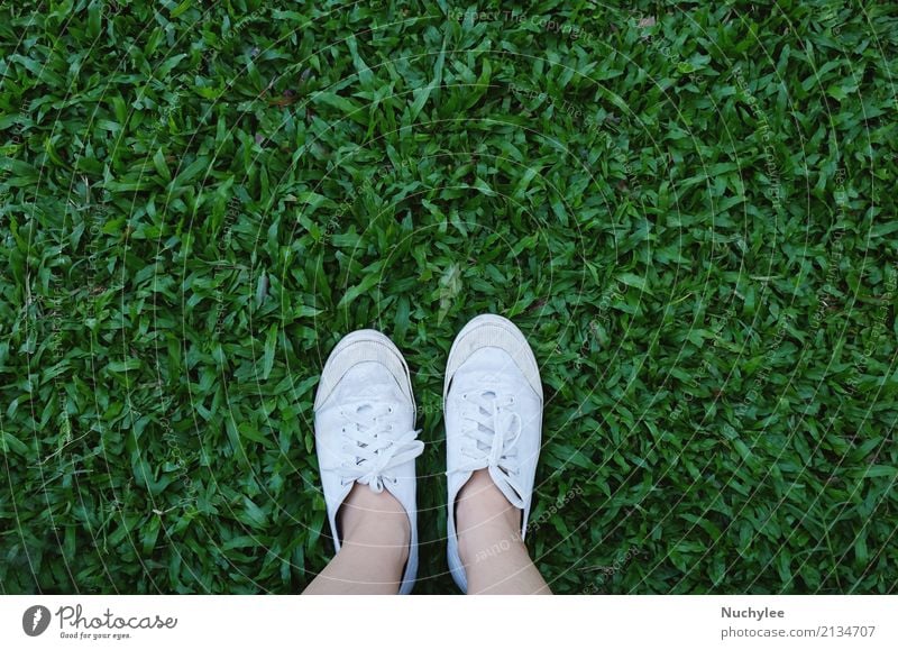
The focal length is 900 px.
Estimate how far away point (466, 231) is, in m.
0.783
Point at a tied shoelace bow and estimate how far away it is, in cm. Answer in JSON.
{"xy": [493, 440], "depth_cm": 78.5}
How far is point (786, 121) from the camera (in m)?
0.792
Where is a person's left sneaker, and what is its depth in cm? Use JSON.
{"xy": [368, 429], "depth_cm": 79.3}
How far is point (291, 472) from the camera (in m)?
0.775
